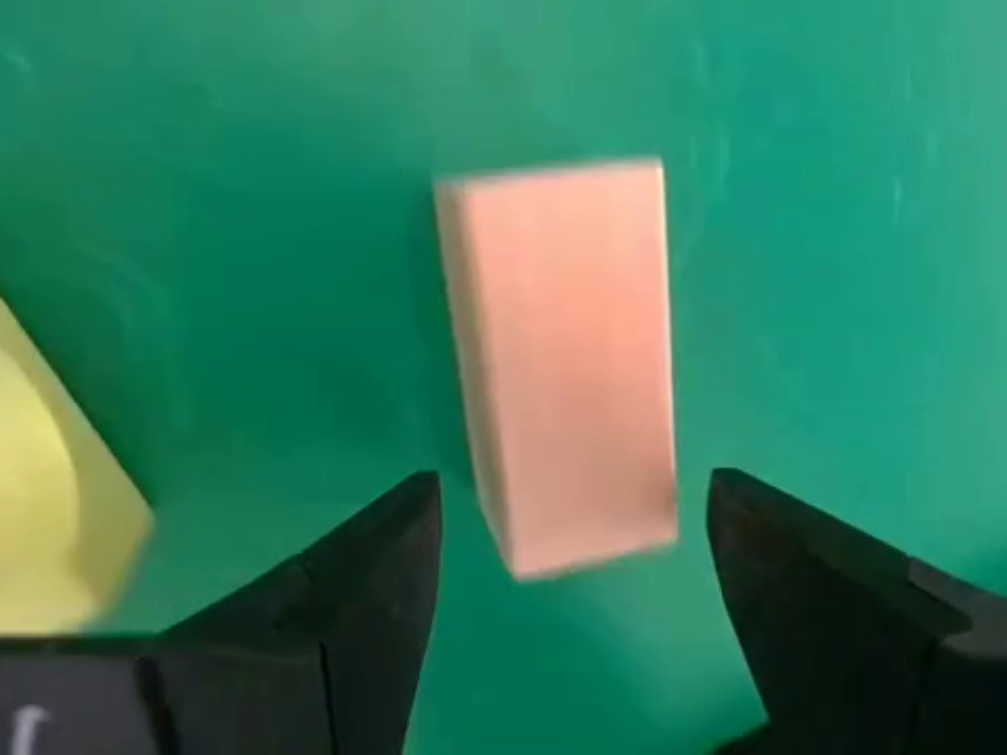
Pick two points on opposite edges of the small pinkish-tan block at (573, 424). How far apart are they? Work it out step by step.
True span ~ 5.3 cm
Edge pixels: (546, 169), (589, 565)
Apparent span = sqrt((589 - 546)**2 + (565 - 169)**2) = 398 px
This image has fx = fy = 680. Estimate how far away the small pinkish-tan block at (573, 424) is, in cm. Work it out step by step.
Depth = focal length * true span / apparent span = 680 * 5.3 / 398 = 9.1 cm
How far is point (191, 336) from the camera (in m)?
0.100
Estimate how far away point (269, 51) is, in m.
0.092
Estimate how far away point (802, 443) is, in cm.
13.5
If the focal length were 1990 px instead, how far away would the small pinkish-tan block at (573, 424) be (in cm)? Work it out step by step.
Depth = focal length * true span / apparent span = 1990 * 5.3 / 398 = 26.5 cm
